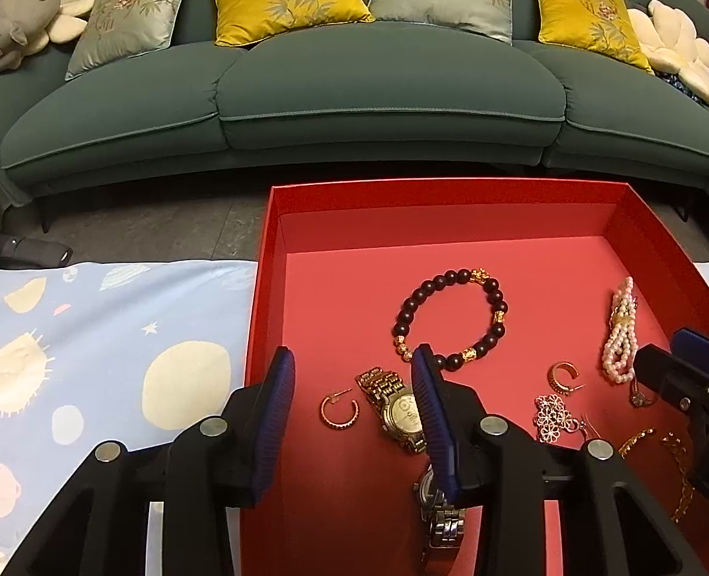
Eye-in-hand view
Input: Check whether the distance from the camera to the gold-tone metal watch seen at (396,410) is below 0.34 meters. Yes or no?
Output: yes
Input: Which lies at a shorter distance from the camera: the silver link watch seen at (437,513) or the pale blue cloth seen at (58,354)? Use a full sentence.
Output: Between the silver link watch seen at (437,513) and the pale blue cloth seen at (58,354), the lens is nearest to the silver link watch.
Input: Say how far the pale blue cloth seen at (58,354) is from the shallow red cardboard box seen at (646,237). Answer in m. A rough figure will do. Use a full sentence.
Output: The distance from the pale blue cloth seen at (58,354) to the shallow red cardboard box seen at (646,237) is 0.38 meters.
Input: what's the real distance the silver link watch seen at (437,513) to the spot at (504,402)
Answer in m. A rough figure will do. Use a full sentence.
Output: The vector from the silver link watch seen at (437,513) to the spot at (504,402) has a length of 0.07 meters.
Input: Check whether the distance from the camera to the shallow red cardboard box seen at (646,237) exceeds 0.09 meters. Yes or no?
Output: yes
